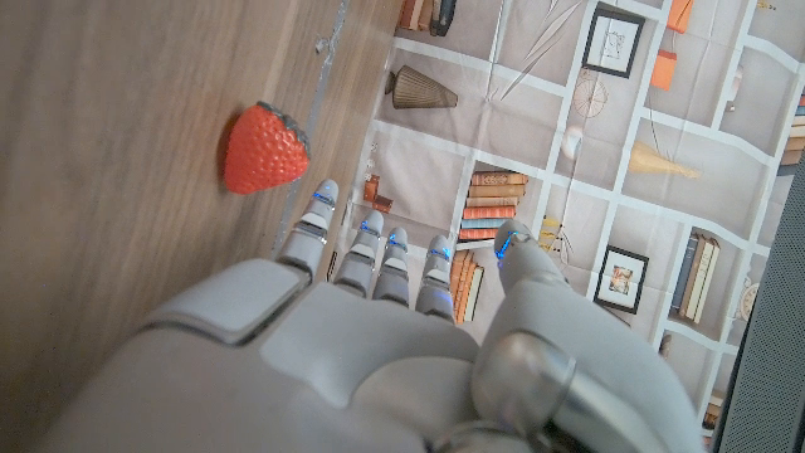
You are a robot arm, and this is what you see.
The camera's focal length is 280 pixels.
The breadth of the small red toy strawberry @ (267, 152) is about 4 centimeters.
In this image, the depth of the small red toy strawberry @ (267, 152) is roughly 15 centimeters.
